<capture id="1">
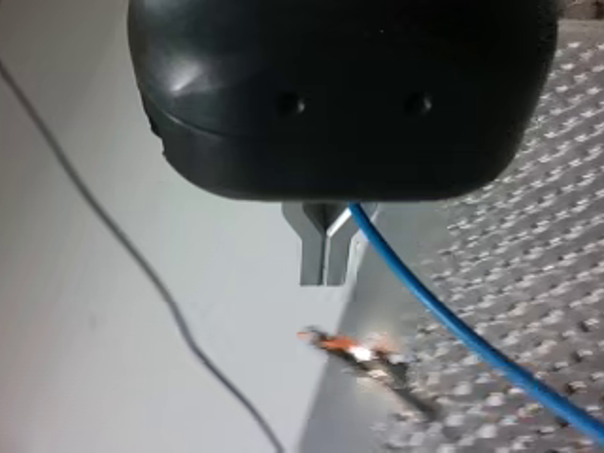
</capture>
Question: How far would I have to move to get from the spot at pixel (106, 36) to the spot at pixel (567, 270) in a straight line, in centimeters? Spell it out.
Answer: Fifty-eight centimetres

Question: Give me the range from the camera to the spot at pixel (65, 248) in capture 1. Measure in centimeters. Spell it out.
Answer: Fifty-seven centimetres

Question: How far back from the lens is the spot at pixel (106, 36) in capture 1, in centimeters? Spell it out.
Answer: Sixty-nine centimetres

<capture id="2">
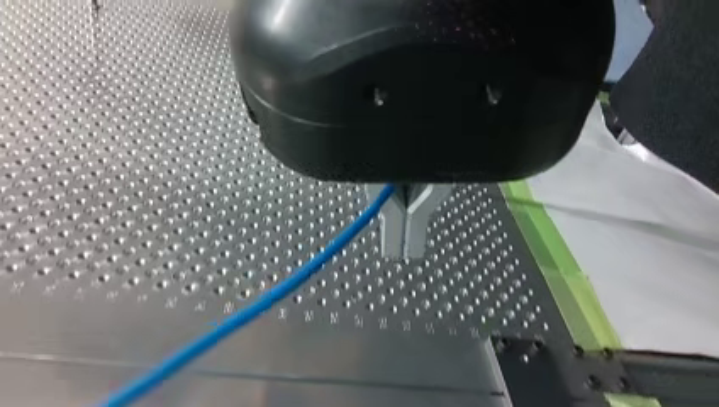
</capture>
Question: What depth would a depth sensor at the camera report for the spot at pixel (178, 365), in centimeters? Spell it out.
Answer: Thirty-four centimetres

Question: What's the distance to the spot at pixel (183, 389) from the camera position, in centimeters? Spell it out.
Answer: Thirty-two centimetres

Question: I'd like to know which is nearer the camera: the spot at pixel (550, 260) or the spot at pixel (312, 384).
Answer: The spot at pixel (312, 384)

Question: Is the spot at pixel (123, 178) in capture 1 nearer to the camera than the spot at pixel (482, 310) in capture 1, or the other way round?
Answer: The spot at pixel (482, 310) in capture 1

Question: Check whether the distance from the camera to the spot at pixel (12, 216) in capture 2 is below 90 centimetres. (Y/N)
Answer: Y

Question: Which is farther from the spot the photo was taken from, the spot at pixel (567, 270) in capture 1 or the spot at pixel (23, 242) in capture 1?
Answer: The spot at pixel (23, 242) in capture 1

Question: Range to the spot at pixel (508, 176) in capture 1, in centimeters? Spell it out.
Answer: Forty-one centimetres

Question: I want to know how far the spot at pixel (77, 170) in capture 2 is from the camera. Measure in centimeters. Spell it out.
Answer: Forty-five centimetres

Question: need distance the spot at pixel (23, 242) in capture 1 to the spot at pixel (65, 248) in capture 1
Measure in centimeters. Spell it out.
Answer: Six centimetres

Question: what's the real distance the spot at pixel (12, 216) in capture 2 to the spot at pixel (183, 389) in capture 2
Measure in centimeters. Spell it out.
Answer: Twenty centimetres

